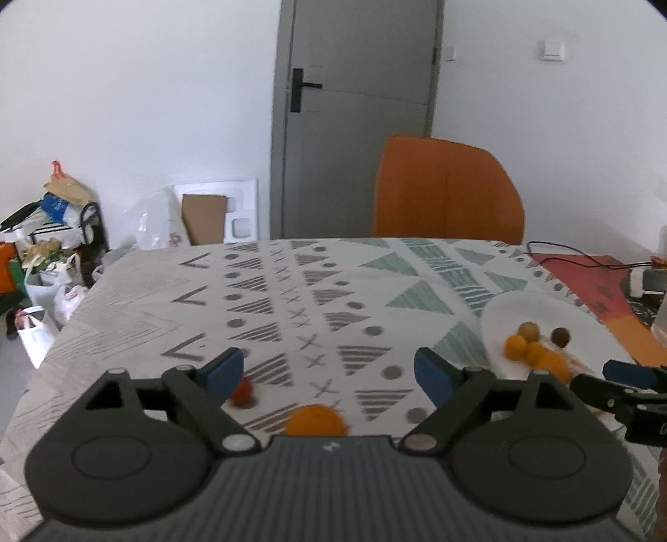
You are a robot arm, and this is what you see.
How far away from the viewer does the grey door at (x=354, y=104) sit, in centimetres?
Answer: 140.0 centimetres.
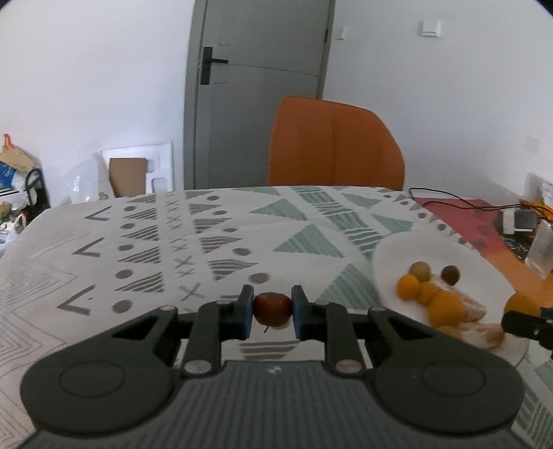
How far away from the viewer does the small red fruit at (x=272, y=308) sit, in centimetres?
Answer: 12.0 centimetres.
